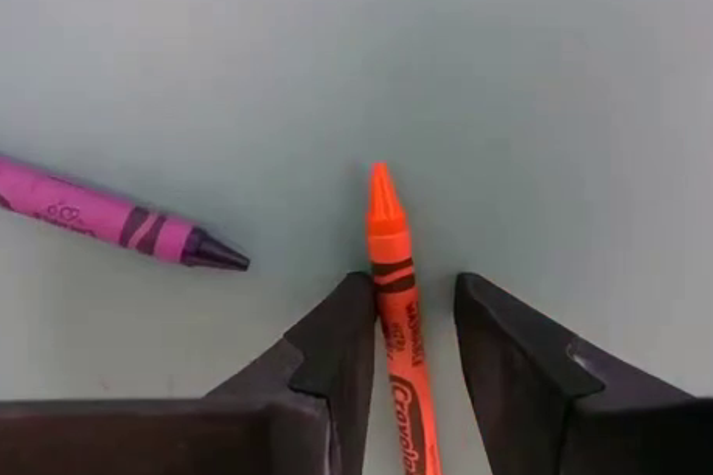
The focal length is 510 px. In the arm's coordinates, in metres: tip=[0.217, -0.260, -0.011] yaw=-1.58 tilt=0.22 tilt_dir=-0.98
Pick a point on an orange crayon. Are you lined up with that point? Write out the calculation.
Orange crayon: pixel (393, 292)
Where the gripper would land: (413, 299)
Error right in the image ~ -0.006 m
Error up in the image ~ 0.005 m
Image right, in the arm's axes = (cos(yaw), sin(yaw)) = (cos(-1.58), sin(-1.58)) = (-0.009, -1.000)
Image up, in the arm's axes = (-sin(yaw), cos(yaw)) = (1.000, -0.009)
Move = error right * image right + error up * image up = -0.006 * (-0.009, -1.000) + 0.005 * (1.000, -0.009) = (0.005, 0.006) m
Goal = tip + move = (0.217, -0.260) + (0.005, 0.006) = (0.222, -0.254) m
Length of the move = sqrt(0.005**2 + 0.006**2) = 0.008 m
Lined up (within 0.02 m)? 0.008 < 0.02, so yes
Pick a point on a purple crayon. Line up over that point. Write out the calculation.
Purple crayon: pixel (38, 196)
Where the gripper would land: (413, 299)
Error right in the image ~ -0.072 m
Error up in the image ~ 0.026 m
Image right, in the arm's axes = (cos(yaw), sin(yaw)) = (cos(-1.58), sin(-1.58)) = (-0.009, -1.000)
Image up, in the arm's axes = (-sin(yaw), cos(yaw)) = (1.000, -0.009)
Move = error right * image right + error up * image up = -0.072 * (-0.009, -1.000) + 0.026 * (1.000, -0.009) = (0.027, 0.072) m
Goal = tip + move = (0.217, -0.260) + (0.027, 0.072) = (0.244, -0.188) m
Length of the move = sqrt(0.027**2 + 0.072**2) = 0.077 m
Lined up before the move (within 0.02 m)? 0.077 >= 0.02, so no
